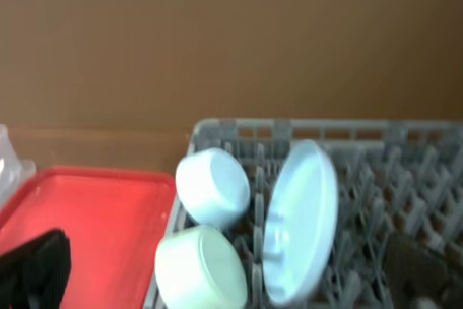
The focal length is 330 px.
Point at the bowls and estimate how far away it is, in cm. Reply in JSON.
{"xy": [212, 187], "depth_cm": 43.1}
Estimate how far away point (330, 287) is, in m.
0.419
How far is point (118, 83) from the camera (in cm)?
67.1
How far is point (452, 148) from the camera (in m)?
0.543
